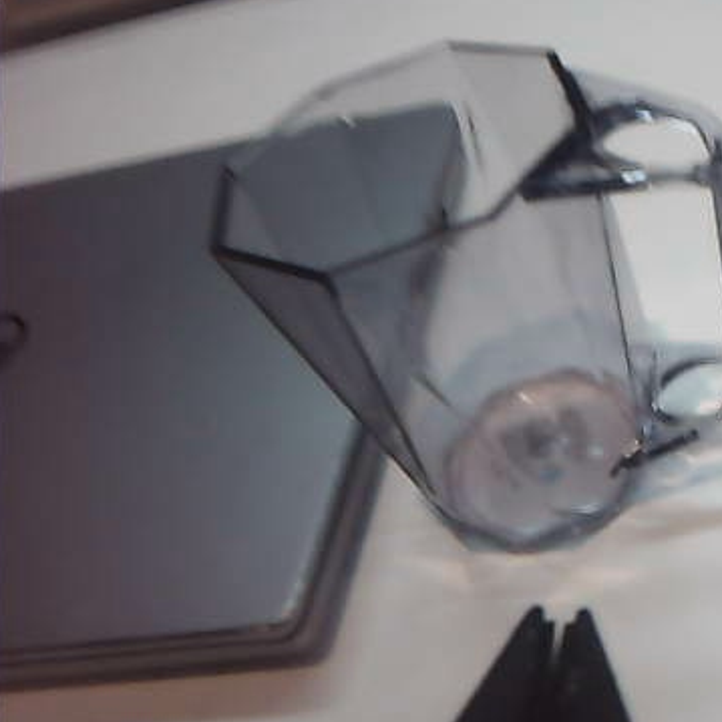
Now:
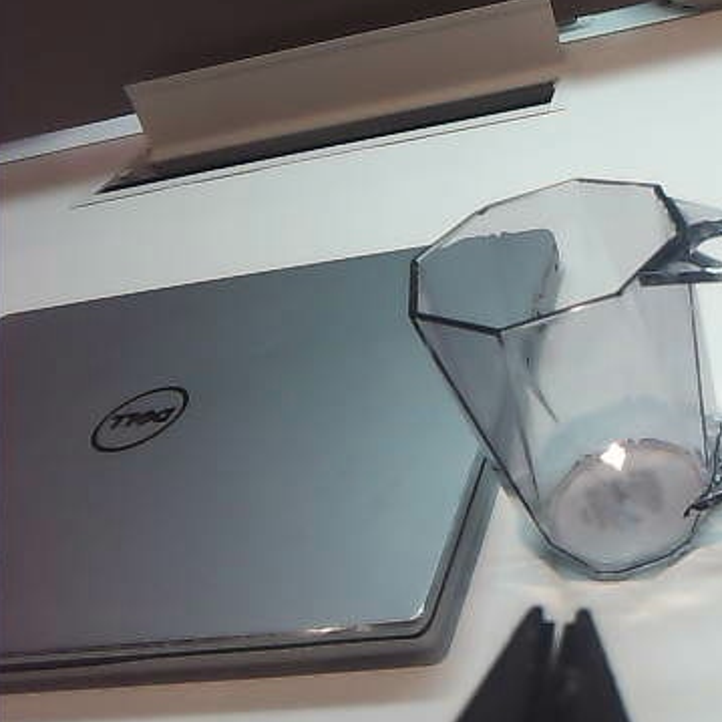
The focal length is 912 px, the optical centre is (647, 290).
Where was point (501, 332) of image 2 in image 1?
[330, 277]
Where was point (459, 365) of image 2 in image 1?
[289, 316]
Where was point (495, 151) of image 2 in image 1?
[394, 3]
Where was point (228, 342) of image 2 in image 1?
[69, 256]
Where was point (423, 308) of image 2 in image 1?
[234, 239]
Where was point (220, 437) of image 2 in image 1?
[54, 380]
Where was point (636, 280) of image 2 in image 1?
[518, 195]
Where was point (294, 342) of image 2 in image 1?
[145, 255]
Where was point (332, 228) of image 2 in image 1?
[204, 104]
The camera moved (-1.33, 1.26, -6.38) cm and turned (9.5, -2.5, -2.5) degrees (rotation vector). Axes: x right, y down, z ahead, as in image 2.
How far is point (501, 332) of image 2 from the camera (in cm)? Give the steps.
Match in image 1: (330, 277)
Lens distortion: small
Corrected for the turn = (330, 277) rotated by (-9.5, 2.5, 2.5) degrees = (369, 415)
Shift in x = 369 - 501 = -132 px
Pixels from centre = 369 - 647 = -278 px
Depth = (focal length * move right - pixels from centre * move ahead) / shift = (912 * (-1.33) - (-278) * (-6.38)) / (-132) = (-1212.96 - 1773.64) / (-132) = -2986.6 / (-132) = 22.6 cm
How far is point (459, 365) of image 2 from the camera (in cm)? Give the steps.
Match in image 1: (289, 316)
Lens distortion: small
Corrected for the turn = (289, 316) rotated by (-9.5, 2.5, 2.5) degrees = (324, 453)
Shift in x = 324 - 459 = -135 px
Pixels from centre = 324 - 647 = -323 px
Depth = (focal length * move right - pixels from centre * move ahead) / shift = (912 * (-1.33) - (-323) * (-6.38)) / (-135) = (-1212.96 - 2060.74) / (-135) = -3273.7 / (-135) = 24.2 cm
